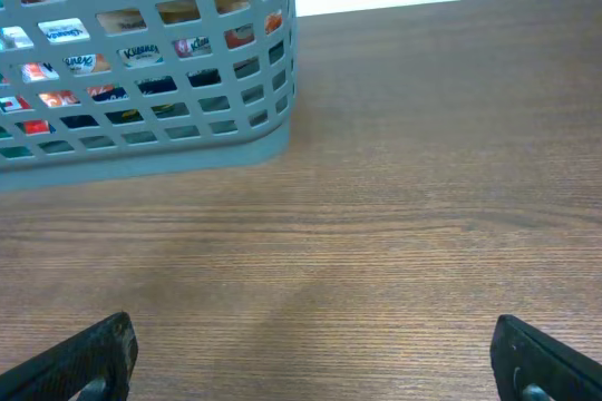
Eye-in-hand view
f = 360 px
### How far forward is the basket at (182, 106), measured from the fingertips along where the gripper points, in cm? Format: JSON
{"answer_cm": 20.6}

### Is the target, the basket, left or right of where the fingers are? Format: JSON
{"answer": "left"}

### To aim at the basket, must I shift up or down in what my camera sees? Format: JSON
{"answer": "up"}

